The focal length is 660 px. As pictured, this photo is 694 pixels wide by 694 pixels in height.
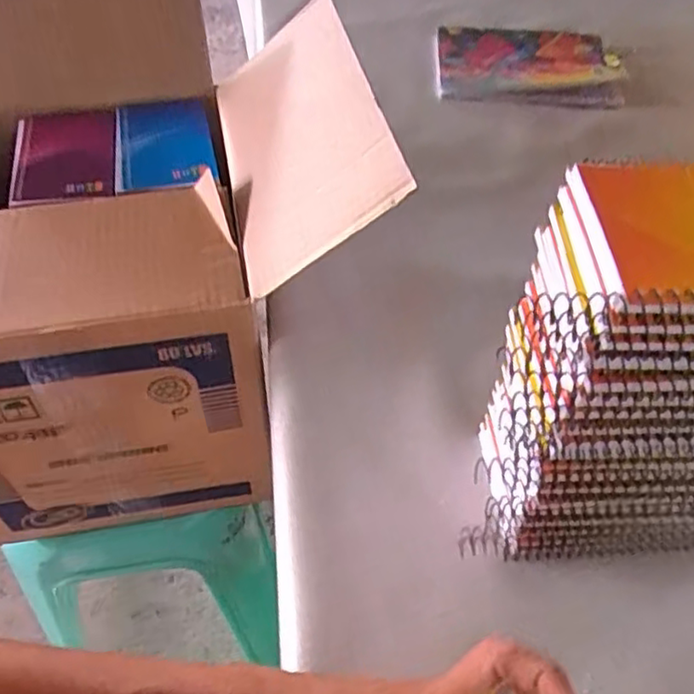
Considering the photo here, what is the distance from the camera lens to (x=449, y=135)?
0.638 meters

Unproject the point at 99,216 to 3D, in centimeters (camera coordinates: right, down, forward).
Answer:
(-18.9, -9.9, 50.4)

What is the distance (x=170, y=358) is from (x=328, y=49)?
0.821ft

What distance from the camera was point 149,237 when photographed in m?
0.484

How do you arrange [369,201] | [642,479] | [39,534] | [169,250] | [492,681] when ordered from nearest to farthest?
[492,681]
[642,479]
[369,201]
[169,250]
[39,534]

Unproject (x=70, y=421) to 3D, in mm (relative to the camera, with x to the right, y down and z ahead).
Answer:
(-213, 57, 504)

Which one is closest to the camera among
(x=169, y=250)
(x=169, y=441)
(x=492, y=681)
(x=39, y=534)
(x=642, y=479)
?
(x=492, y=681)

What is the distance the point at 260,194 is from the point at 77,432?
236 mm

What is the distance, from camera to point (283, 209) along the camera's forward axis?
49.3cm

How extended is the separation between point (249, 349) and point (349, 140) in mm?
164

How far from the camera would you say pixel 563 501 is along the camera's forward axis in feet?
1.149

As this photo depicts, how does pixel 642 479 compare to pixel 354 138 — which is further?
pixel 354 138

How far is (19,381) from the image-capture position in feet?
1.512

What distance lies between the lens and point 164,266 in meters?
0.466

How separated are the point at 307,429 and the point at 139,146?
29.9 centimetres

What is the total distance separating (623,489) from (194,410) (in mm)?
323

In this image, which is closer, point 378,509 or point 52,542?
point 378,509

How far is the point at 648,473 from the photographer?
1.091 ft

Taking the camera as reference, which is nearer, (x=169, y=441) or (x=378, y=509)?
(x=378, y=509)

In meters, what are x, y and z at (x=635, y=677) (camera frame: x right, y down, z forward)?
(0.156, 0.178, 0.355)

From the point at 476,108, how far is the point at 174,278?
0.377 meters

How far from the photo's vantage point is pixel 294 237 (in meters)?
0.469

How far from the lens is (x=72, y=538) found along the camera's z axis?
0.642 m
